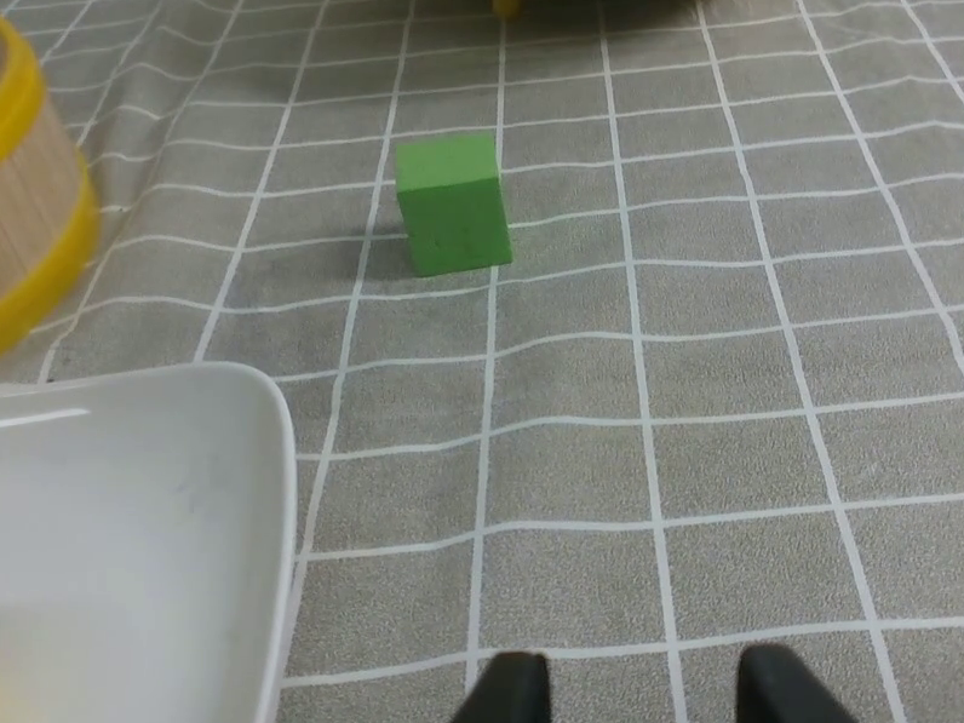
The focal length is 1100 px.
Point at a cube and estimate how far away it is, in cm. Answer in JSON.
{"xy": [445, 167], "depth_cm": 38.4}
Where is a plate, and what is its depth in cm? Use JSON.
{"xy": [73, 506], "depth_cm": 30.7}
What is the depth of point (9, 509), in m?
0.309
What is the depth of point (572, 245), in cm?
40.2
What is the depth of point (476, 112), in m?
0.491
